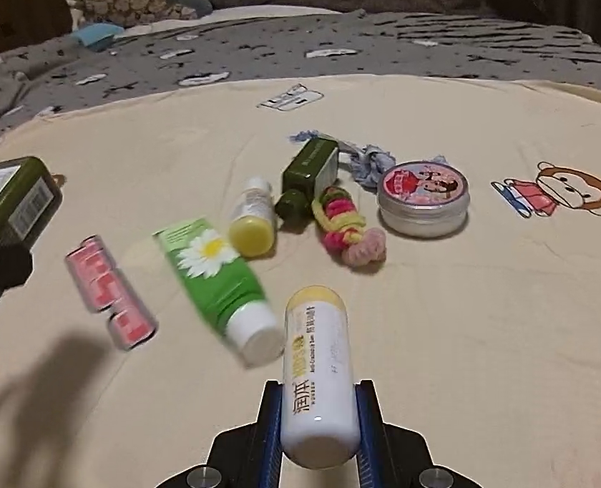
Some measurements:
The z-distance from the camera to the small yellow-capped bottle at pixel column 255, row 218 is 12 in.
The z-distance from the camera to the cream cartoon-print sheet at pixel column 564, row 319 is 9 in.
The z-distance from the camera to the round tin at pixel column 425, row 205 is 11 in.
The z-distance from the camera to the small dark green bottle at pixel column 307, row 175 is 12 in.
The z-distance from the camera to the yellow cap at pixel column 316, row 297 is 5 in.
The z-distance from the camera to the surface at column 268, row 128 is 19 in.
